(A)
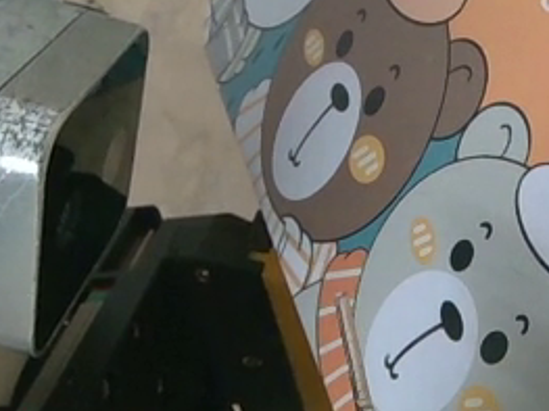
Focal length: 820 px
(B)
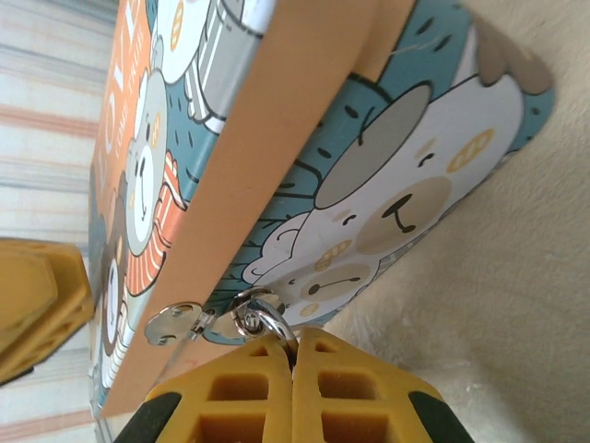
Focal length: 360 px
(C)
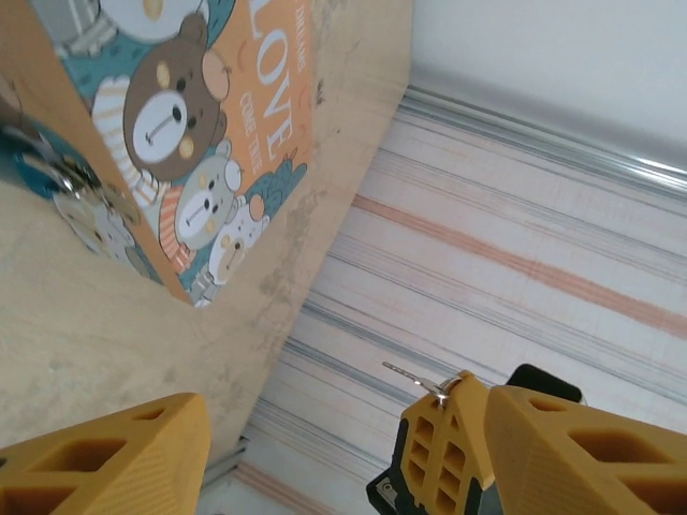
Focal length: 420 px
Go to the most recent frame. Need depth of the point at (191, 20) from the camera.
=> About 13.5cm
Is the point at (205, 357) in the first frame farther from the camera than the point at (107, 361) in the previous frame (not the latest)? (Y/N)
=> Y
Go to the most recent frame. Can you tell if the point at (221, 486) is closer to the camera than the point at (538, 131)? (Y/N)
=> Y
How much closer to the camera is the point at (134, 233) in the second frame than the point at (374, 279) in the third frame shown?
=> 69.1cm
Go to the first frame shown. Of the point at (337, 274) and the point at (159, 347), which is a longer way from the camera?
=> The point at (159, 347)
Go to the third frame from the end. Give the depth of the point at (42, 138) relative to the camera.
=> About 10.9cm
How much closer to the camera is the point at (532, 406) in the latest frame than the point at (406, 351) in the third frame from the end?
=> 3.0cm
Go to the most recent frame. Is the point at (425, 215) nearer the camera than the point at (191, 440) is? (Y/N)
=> N
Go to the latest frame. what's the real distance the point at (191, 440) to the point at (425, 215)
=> About 75.0cm
